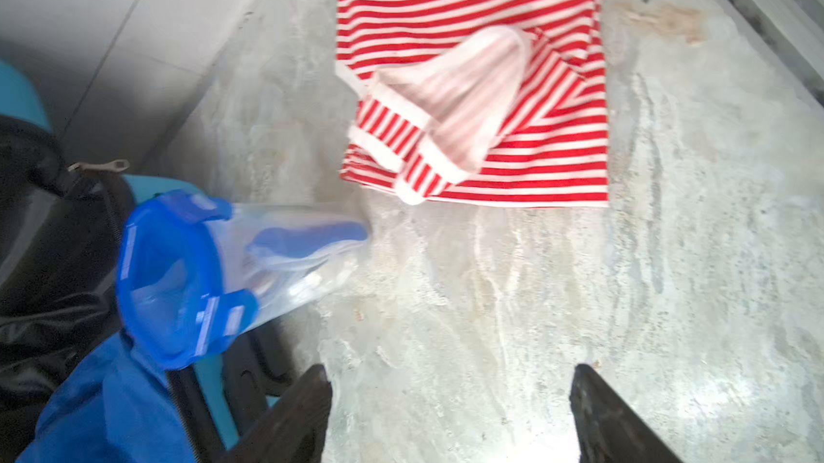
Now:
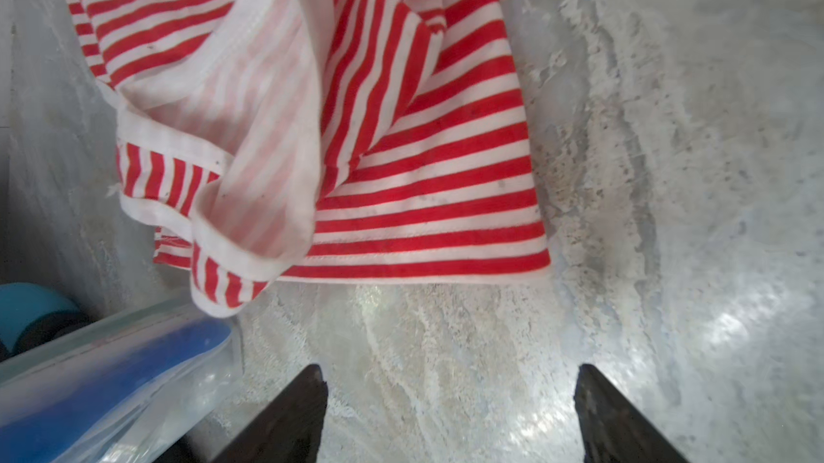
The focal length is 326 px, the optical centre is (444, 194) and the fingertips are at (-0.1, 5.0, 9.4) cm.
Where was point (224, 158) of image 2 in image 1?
[428, 119]
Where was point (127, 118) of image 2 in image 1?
[380, 86]
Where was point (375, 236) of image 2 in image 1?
[505, 179]
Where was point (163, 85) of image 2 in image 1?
[400, 74]
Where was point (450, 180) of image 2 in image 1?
[561, 153]
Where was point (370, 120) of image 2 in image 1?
[531, 114]
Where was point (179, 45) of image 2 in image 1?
[412, 56]
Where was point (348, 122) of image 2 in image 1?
[517, 114]
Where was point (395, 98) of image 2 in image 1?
[550, 106]
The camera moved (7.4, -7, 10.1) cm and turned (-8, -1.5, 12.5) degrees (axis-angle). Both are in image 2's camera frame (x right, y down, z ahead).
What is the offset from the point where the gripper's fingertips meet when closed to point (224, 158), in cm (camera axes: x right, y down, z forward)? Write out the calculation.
In image 1: (428, 119)
Lens distortion: small
With the camera's turn undone = (428, 119) rotated by (8, 1.5, -12.5) degrees = (414, 74)
Disparity in x = 414 − 224 = 190 px
Pixels from centre = 414 − 444 = -30 px
Depth = (focal length × move right − pixels from centre × move ahead) ÷ disparity = (326 × 7.4 − (-30) × 10.1) ÷ 190 = (2412.4 − (-303)) ÷ 190 = 2715.4 ÷ 190 = 14.3 cm
Right of the camera = (x − centre x) × depth ÷ focal length = (224 − 444) × 14.3 ÷ 326 = -9.7 cm
Down from the camera = (y − centre y) × depth ÷ focal length = (158 − 194) × 14.3 ÷ 326 = -1.6 cm
From the fingertips = (right, down, depth) − fingertips = (-9.7, -1.6, 14.3) − (-0.1, 5.0, 9.4) = (-9.6, -6.6, 4.9) cm
If I closed now, would that point be between the fingertips? no
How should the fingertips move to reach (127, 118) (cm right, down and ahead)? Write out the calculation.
In image 1: (380, 86)
Lens distortion: small
With the camera's turn undone = (380, 86) rotated by (8, 1.5, -12.5) degrees = (357, 51)
Disparity in x = 357 − 127 = 230 px
Pixels from centre = 357 − 444 = -87 px
Depth = (focal length × move right − pixels from centre × move ahead) ÷ disparity = (326 × 7.4 − (-87) × 10.1) ÷ 230 = (2412.4 − (-878.7)) ÷ 230 = 3291.1 ÷ 230 = 14.3 cm
Right of the camera = (x − centre x) × depth ÷ focal length = (127 − 444) × 14.3 ÷ 326 = -13.9 cm
Down from the camera = (y − centre y) × depth ÷ focal length = (118 − 194) × 14.3 ÷ 326 = -3.3 cm
From the fingertips = (right, down, depth) − fingertips = (-13.9, -3.3, 14.3) − (-0.1, 5.0, 9.4) = (-13.8, -8.3, 4.9) cm
If I closed now, would that point be between the fingertips? no
